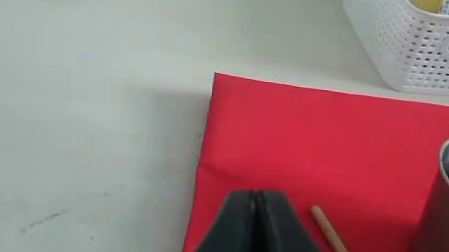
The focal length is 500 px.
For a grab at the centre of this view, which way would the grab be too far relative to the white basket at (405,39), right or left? left
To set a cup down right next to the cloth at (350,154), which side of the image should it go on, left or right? right
